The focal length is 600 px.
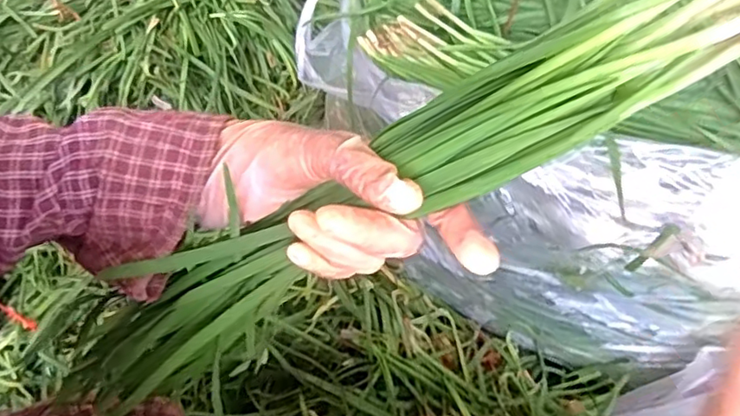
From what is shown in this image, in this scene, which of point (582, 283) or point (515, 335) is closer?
point (582, 283)

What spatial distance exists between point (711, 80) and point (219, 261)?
43.7cm

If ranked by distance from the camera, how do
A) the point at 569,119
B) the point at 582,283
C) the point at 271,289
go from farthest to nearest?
the point at 582,283
the point at 271,289
the point at 569,119

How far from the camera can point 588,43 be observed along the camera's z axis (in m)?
0.248

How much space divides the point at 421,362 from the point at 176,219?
455 mm

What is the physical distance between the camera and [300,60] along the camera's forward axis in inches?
24.40

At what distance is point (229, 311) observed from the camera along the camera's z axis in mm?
340

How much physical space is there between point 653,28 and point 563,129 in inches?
2.09

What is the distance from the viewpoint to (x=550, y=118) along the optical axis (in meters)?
0.270

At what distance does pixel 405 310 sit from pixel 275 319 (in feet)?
0.529

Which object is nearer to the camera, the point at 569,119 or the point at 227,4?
the point at 569,119

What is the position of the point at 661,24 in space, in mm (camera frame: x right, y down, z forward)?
(116, -75, 247)

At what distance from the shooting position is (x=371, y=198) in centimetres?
28.7

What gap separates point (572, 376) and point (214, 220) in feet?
1.756

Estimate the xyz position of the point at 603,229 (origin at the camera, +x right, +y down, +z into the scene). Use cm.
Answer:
(20.0, 1.6, 55.1)

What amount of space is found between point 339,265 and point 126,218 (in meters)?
0.124

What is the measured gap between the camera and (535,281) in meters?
0.641

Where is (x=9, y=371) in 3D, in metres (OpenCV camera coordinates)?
(-0.451, 0.202, 0.736)

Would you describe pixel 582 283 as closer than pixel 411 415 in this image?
Yes

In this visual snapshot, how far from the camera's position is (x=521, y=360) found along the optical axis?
738mm

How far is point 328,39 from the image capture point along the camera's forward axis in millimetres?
654

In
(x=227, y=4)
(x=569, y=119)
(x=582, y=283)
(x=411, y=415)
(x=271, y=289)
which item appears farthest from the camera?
(x=227, y=4)

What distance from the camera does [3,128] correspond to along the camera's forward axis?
13.35 inches
